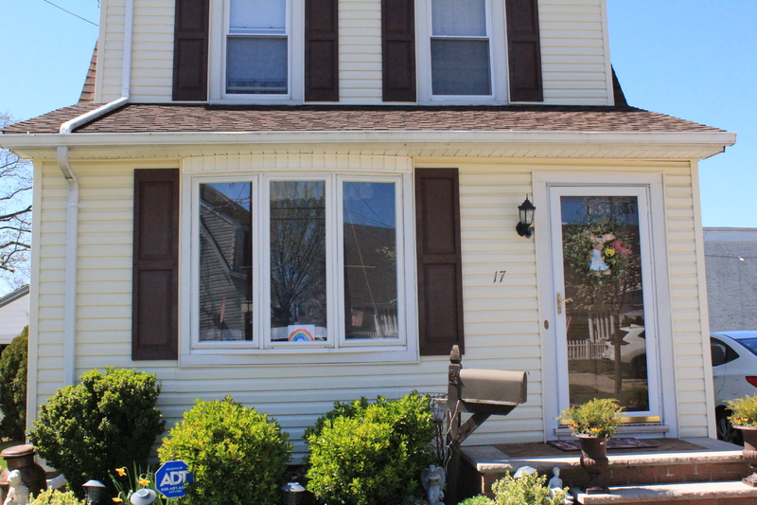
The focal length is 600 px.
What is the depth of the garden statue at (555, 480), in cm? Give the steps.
Edges: (554, 466), (559, 491)
Physical size: about 18.0 cm
Size in the image = sqrt((559 - 554)^2 + (491 - 466)^2) = 25 px
Depth = focal length * physical size / size in the image = 600 * 18.0 / 25 = 432.0 cm
